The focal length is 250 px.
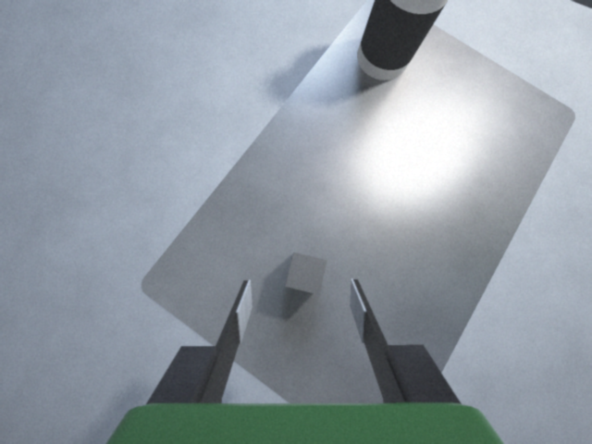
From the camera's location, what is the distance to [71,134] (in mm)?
262

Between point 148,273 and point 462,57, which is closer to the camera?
point 148,273

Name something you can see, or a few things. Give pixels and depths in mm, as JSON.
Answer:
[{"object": "cube", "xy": [306, 273], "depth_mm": 218}]

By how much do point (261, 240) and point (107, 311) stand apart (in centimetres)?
15.6

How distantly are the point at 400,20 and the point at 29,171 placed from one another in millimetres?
385

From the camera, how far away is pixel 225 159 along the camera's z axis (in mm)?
265

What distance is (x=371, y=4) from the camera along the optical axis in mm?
308

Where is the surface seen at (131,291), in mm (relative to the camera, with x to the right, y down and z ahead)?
(-156, 66, 238)

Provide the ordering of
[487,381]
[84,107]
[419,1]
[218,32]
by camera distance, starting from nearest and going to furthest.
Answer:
[419,1] → [487,381] → [84,107] → [218,32]

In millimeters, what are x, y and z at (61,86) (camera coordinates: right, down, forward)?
(-253, -146, 271)

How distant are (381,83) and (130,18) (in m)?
0.30

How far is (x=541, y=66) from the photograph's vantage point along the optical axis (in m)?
0.30

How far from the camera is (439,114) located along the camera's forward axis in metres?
0.29

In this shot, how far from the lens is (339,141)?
0.28m

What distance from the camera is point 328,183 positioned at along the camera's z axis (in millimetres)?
265

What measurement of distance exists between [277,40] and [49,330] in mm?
377

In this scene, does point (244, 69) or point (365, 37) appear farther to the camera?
point (244, 69)

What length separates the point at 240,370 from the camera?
0.23m
